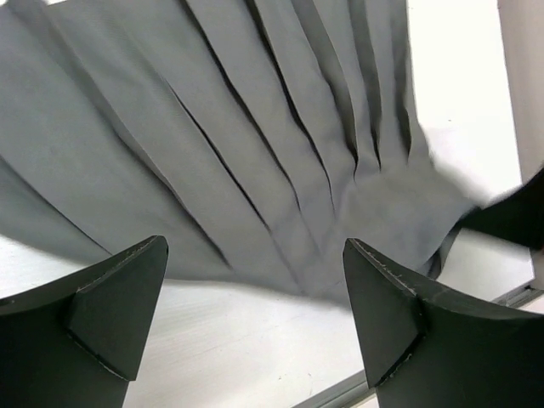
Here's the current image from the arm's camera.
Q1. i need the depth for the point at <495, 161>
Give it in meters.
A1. Somewhere near 0.565 m.

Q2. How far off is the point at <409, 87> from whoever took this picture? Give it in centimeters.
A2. Close to 45.3 cm.

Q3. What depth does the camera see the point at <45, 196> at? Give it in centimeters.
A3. I'd estimate 25.5 cm.

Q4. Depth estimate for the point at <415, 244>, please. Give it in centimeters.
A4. 44.9 cm or so.

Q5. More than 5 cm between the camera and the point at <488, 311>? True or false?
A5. true

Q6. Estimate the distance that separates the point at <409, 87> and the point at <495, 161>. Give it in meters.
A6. My estimate is 0.242 m.

